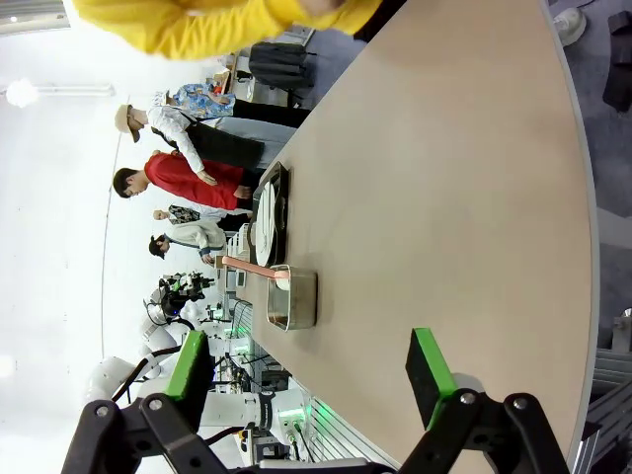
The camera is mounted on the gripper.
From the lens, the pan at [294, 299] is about sixty-three centimetres away.
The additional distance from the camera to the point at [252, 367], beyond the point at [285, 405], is one hundred eight centimetres.
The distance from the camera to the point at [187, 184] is two hundred twenty-one centimetres.
